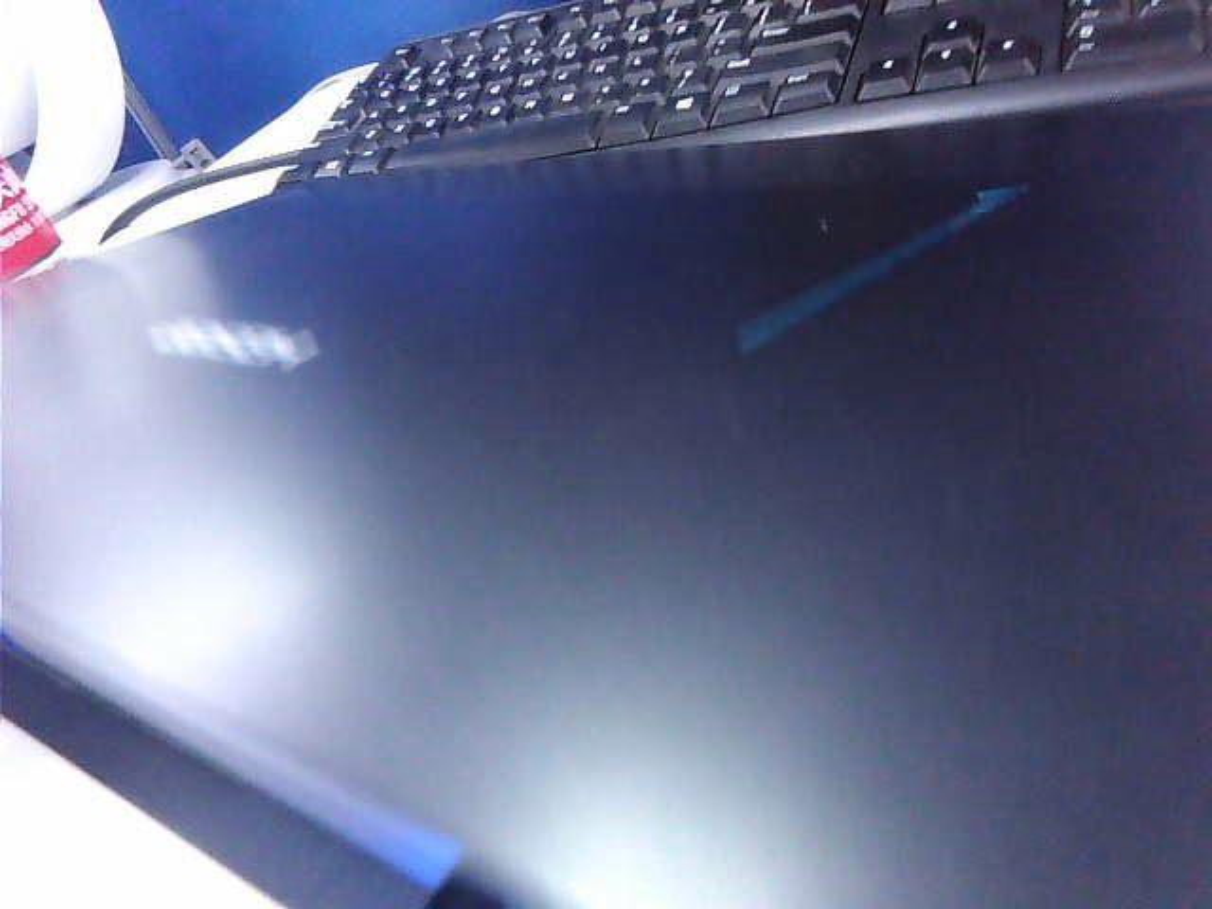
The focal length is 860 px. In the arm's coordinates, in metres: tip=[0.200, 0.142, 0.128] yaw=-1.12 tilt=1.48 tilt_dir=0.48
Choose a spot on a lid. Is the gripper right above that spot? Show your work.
Lid: pixel (663, 533)
Where the gripper would land: (615, 906)
Error right in the image ≈ 0.008 m
Error up in the image ≈ 0.066 m
Image right, in the arm's axes = (cos(yaw), sin(yaw)) = (cos(-1.12), sin(-1.12)) = (0.436, -0.900)
Image up, in the arm's axes = (-sin(yaw), cos(yaw)) = (0.900, 0.436)
Move = error right × image right + error up × image up = 0.008 × (0.436, -0.900) + 0.066 × (0.900, 0.436) = (0.063, 0.022) m
New position = tip + move = (0.200, 0.142) + (0.063, 0.022) = (0.263, 0.164) m
Length of the move = √(0.063² + 0.022²) = 0.067 m
Lined up (within 0.02 m)? 0.067 ≥ 0.02, so no
